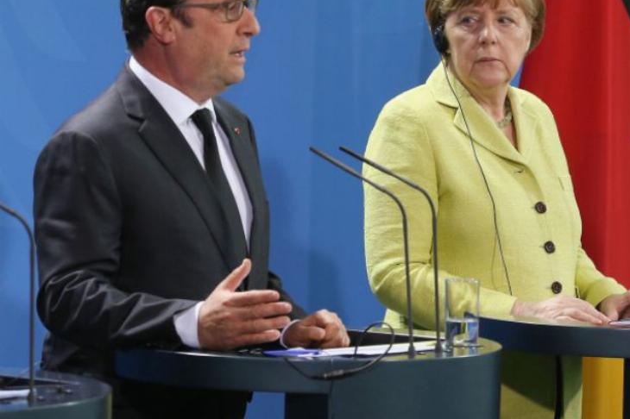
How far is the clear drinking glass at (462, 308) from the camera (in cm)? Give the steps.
Edge pixels: (462, 277), (462, 346)
True size ≈ 11.8 cm
Size in pixels = 346 − 277 = 69 px
Focal length ≈ 2880 px
Depth = focal length × true size ÷ size in pixels = 2880 × 11.8 ÷ 69 = 492.5 cm
